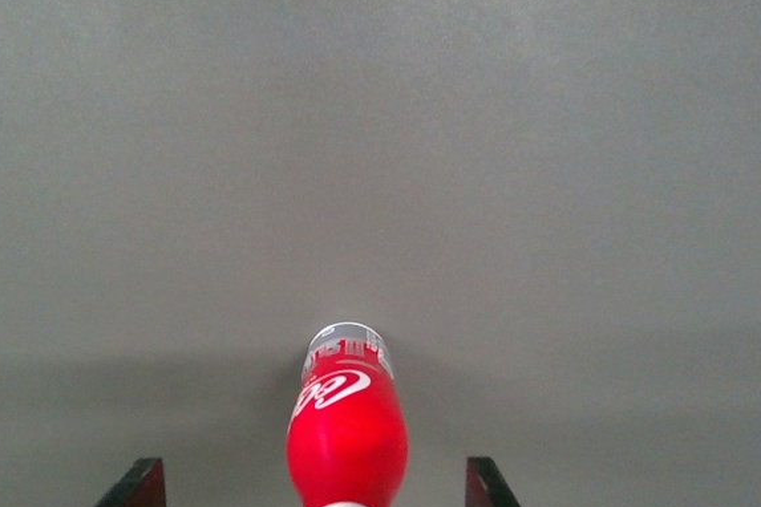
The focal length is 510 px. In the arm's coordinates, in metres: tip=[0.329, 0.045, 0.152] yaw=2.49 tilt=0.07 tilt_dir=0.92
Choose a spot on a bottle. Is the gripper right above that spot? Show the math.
Bottle: at (345, 497)
Spot straight below the gripper: (320, 384)
Error right in the image ≈ 0.011 m
Error up in the image ≈ -0.016 m
Image right, in the arm's axes = (cos(yaw), sin(yaw)) = (cos(2.49), sin(2.49)) = (-0.795, 0.606)
Image up, in the arm's axes = (-sin(yaw), cos(yaw)) = (-0.606, -0.795)
Move = error right × image right + error up × image up = 0.011 × (-0.795, 0.606) + (-0.016) × (-0.606, -0.795) = (0.001, 0.019) m
New position = tip + move = (0.329, 0.045) + (0.001, 0.019) = (0.330, 0.064) m
Distance to move = √(0.001² + 0.019²) = 0.019 m
Lined up (within 0.02 m)? 0.019 < 0.02, so yes
